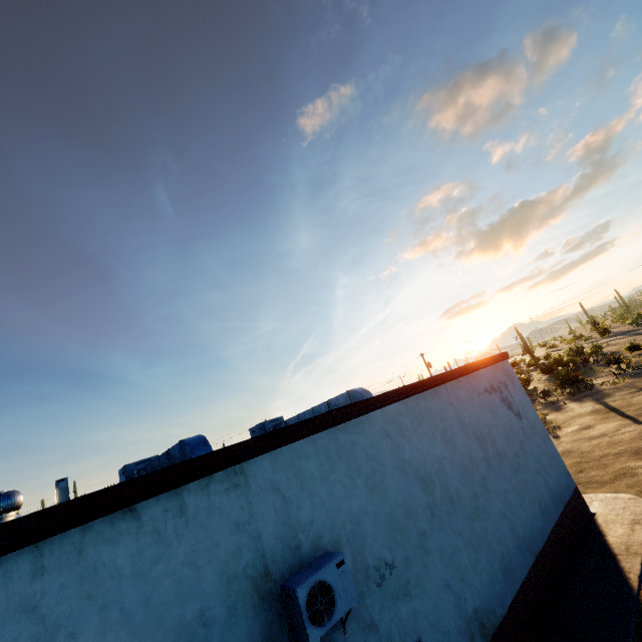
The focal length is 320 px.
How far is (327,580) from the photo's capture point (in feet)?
12.6

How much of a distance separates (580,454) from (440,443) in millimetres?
11680

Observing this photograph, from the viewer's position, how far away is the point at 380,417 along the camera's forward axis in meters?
6.14

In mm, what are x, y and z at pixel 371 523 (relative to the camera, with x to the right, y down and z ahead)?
(791, 3156, 5012)

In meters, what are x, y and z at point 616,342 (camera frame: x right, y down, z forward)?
(48.32, 3.53, 52.50)

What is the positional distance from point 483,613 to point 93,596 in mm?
5971

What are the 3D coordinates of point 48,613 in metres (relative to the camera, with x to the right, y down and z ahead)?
(-2.37, 2.55, 2.79)

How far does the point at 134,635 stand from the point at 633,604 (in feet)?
27.5

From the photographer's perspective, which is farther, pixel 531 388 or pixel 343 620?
pixel 531 388

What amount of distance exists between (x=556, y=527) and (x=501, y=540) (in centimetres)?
259

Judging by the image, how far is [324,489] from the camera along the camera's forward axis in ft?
15.8

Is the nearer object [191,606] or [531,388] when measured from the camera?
[191,606]

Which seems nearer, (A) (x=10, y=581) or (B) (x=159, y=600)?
(A) (x=10, y=581)

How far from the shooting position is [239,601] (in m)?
3.61

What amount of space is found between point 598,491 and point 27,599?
46.9 ft

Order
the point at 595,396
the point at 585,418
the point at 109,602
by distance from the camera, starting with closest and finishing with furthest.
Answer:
1. the point at 109,602
2. the point at 585,418
3. the point at 595,396

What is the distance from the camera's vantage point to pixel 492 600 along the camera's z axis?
18.7ft

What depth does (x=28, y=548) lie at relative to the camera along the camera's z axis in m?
2.89

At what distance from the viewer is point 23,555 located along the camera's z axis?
2.86 metres

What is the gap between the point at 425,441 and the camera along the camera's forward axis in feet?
21.6

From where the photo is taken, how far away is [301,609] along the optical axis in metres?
3.55

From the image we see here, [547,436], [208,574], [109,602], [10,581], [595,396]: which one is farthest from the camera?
[595,396]

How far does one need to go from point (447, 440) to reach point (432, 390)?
1117mm
